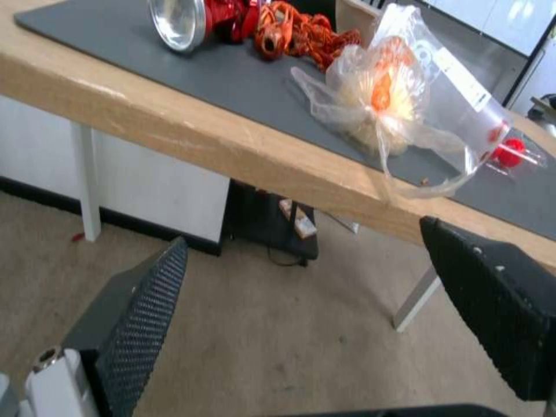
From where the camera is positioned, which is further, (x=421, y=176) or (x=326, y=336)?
(x=326, y=336)

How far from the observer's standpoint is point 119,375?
0.238 ft

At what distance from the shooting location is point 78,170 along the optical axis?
818 mm

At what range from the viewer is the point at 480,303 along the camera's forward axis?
8.3 centimetres

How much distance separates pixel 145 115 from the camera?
0.173 m

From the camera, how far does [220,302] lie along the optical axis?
97.8cm

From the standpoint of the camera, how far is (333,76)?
0.259 meters

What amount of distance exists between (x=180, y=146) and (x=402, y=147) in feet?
0.595

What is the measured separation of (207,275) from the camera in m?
1.026

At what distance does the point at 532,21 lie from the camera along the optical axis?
2262mm

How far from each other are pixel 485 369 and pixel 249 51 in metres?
1.416

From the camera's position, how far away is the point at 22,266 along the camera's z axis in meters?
0.832

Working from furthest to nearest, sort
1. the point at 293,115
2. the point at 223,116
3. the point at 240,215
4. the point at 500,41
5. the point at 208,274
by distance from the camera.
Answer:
the point at 500,41 > the point at 240,215 > the point at 208,274 > the point at 293,115 > the point at 223,116

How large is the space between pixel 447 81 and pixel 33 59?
12.49 inches

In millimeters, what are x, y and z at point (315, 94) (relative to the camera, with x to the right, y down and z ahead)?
(34, -81, 253)

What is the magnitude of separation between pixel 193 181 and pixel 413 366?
0.969 metres

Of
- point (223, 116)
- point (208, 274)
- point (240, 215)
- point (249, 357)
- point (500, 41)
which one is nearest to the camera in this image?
point (223, 116)

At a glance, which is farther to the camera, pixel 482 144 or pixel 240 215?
pixel 240 215

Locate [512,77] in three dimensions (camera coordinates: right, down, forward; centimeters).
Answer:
(229.0, -101.1, 270.6)

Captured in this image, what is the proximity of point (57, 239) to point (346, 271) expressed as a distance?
3.649 ft

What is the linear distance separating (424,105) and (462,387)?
117.0cm

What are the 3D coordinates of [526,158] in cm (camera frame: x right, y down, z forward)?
(29.4, -5.1, 32.8)

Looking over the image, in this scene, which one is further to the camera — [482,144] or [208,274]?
[208,274]
